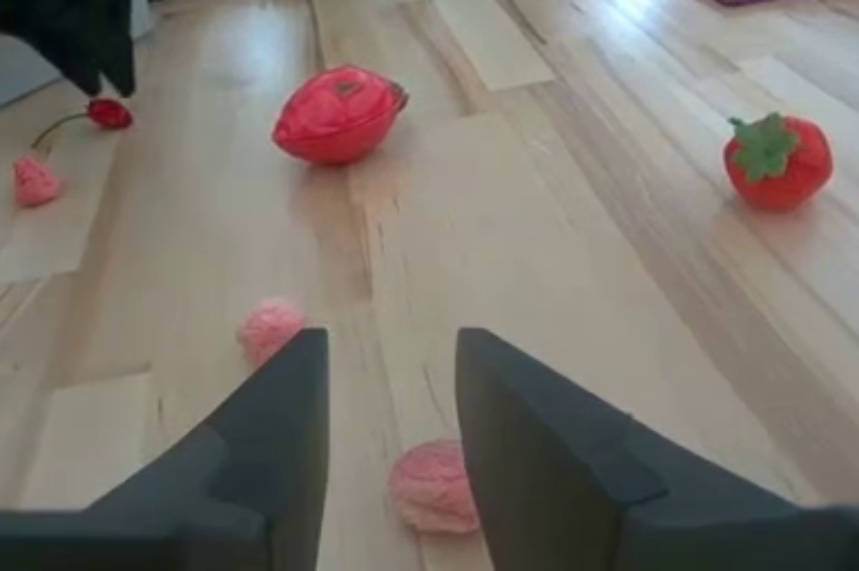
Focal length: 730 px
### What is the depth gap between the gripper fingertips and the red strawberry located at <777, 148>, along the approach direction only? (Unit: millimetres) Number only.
185

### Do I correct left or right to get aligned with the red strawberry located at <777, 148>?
right

